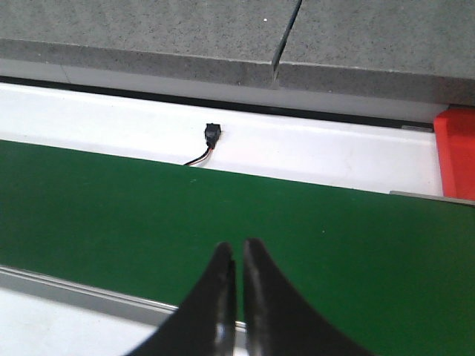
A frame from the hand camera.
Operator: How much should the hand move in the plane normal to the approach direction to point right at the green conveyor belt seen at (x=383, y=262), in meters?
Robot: right by 0.119 meters; down by 0.109 meters
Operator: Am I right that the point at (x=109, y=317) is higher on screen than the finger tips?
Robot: no
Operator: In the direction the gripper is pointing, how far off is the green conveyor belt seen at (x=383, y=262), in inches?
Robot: around 6.4 inches
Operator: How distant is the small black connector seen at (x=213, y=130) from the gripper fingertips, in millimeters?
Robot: around 404 millimeters
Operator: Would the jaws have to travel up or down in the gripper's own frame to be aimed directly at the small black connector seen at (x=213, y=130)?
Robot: down
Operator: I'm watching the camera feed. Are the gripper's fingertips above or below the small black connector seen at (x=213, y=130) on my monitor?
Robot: below
